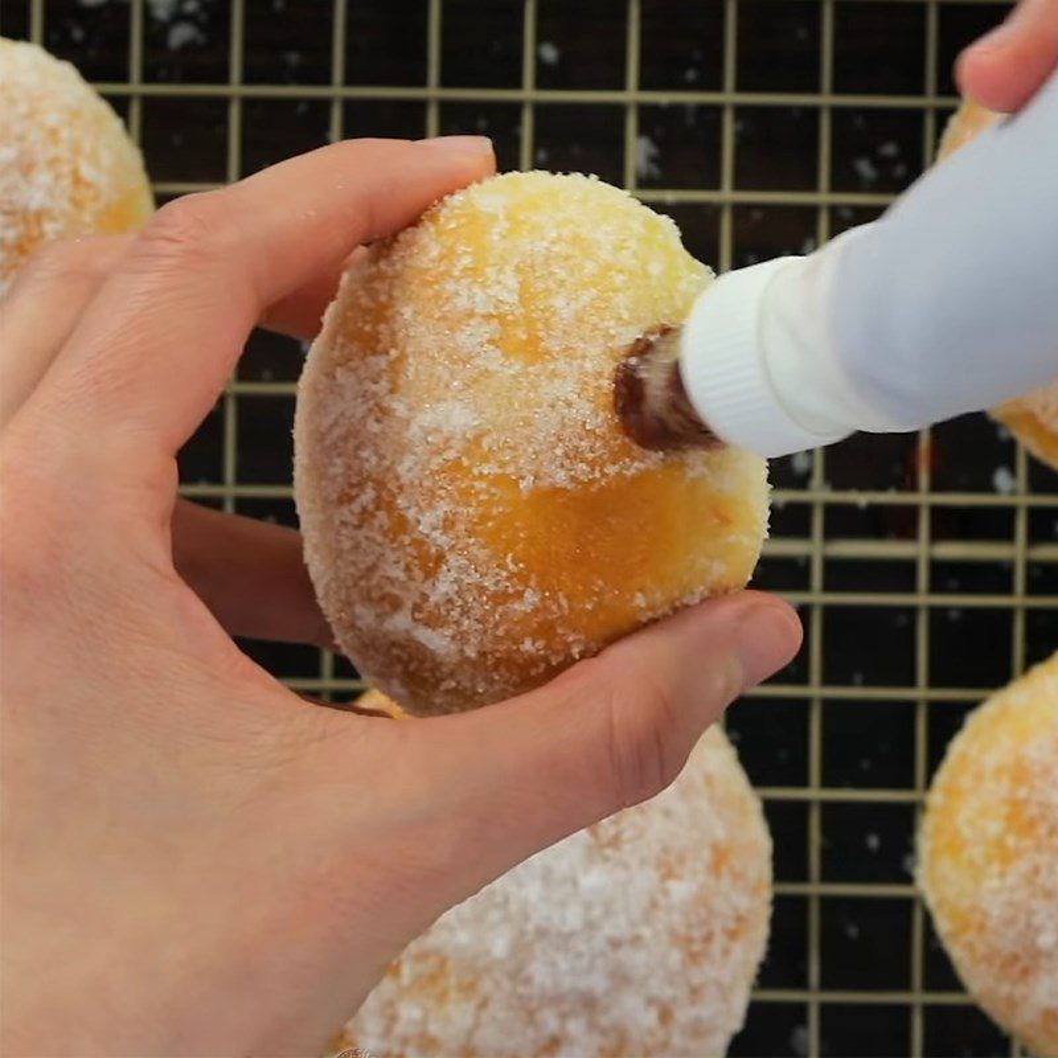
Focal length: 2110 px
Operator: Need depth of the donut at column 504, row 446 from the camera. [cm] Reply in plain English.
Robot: I'd say 29.4 centimeters.
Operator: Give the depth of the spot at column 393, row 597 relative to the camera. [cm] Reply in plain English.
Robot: About 30.7 centimeters from the camera.
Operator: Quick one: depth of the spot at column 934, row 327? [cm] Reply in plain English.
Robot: That's 23.5 centimeters.
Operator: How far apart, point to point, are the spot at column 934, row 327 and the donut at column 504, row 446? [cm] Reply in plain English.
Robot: 7.8 centimeters
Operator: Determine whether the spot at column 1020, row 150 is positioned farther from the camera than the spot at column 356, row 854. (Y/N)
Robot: N
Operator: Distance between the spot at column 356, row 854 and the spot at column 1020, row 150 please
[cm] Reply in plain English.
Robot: That's roughly 12.7 centimeters.
